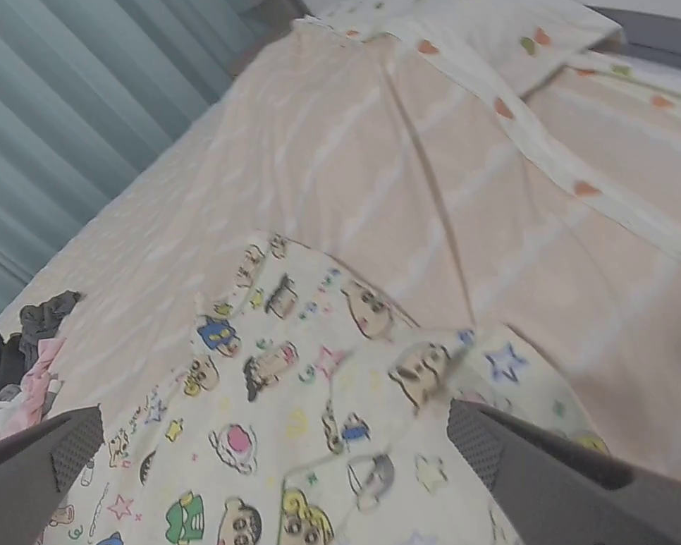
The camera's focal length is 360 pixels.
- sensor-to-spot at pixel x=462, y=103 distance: 31 cm.
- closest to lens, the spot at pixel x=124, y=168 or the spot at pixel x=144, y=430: The spot at pixel x=144, y=430.
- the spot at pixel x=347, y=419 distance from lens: 25 cm.
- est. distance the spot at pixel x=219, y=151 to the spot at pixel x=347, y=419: 57 cm.
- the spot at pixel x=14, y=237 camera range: 124 cm.
